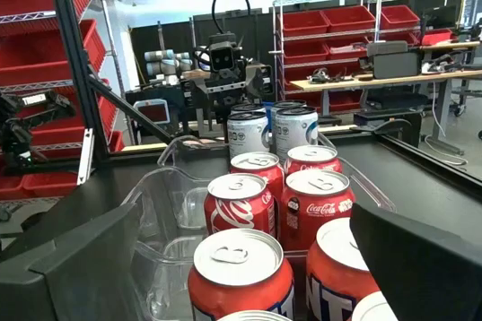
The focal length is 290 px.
distance from fingertips to the red cans located at (243, 260) = 7.1 centimeters
